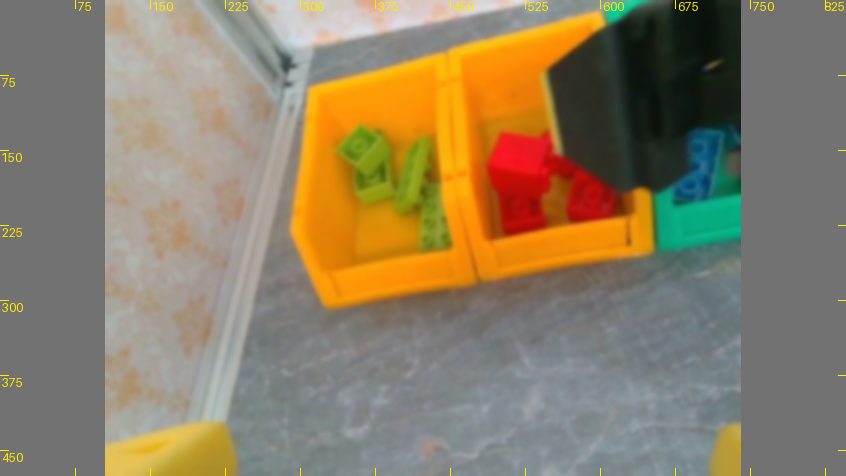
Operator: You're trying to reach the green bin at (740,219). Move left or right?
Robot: right
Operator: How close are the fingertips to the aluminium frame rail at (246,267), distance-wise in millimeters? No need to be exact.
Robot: 404
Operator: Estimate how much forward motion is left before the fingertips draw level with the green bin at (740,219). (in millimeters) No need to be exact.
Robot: 219
